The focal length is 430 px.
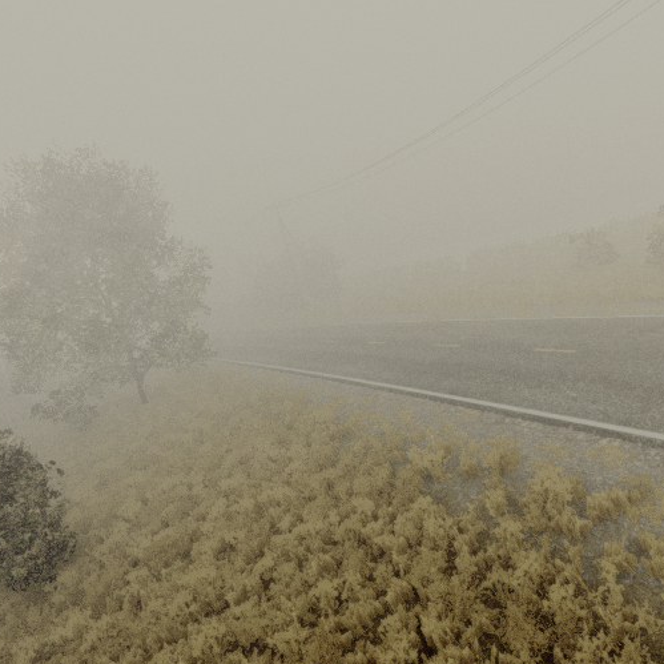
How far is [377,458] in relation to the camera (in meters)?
11.4

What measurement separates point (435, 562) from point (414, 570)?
485 mm

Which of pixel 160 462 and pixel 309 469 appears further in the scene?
pixel 160 462

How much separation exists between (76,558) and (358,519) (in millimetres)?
8409

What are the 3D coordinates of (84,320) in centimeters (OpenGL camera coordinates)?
(-1165, 67, -2121)

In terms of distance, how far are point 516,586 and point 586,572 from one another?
115 centimetres

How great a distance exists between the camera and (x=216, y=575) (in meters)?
9.35

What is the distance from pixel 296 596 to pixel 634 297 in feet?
54.5

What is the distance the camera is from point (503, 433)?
425 inches

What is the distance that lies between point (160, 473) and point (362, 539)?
8.86m

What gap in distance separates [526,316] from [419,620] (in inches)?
600

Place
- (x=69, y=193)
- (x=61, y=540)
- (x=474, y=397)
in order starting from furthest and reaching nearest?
1. (x=69, y=193)
2. (x=474, y=397)
3. (x=61, y=540)

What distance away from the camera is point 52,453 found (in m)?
22.2

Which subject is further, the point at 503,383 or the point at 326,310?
the point at 326,310

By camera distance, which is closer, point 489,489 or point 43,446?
point 489,489

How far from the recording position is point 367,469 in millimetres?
11419

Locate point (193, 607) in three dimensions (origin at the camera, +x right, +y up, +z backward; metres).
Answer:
(-2.57, -5.16, -8.76)

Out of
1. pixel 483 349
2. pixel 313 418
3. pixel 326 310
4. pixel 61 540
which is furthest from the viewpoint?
pixel 326 310

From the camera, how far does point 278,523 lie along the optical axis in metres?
10.7

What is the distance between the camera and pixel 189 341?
24.4 m

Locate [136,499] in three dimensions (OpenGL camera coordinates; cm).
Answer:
(-605, -518, -1435)
